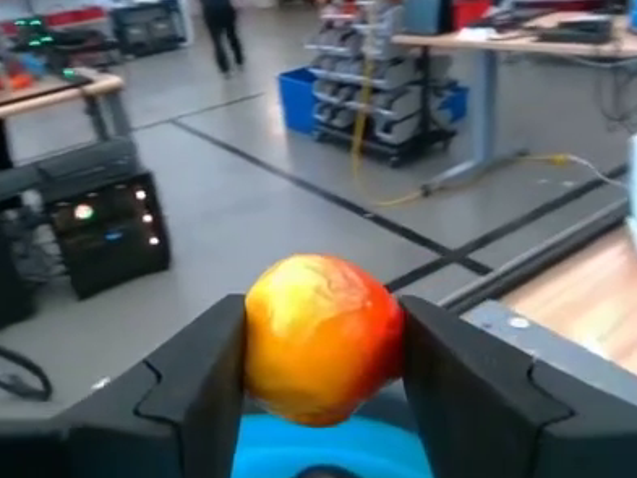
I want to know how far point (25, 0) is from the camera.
Approx. 458.0 centimetres

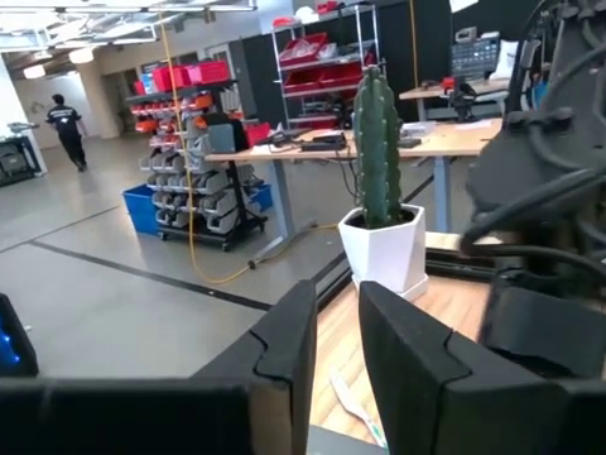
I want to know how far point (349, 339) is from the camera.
Approx. 61.8 centimetres

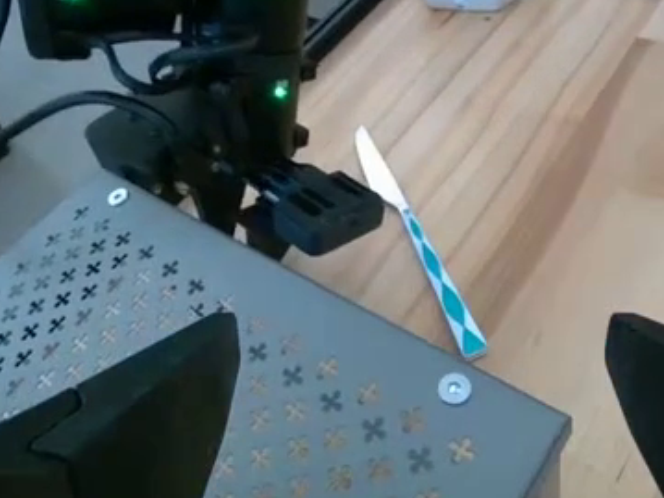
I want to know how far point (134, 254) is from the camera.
Approx. 24.4 centimetres

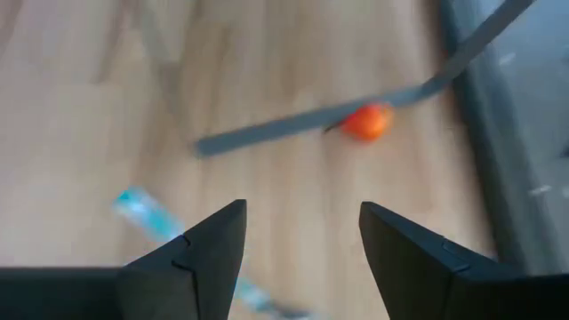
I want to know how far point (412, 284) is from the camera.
Approx. 7.2 centimetres

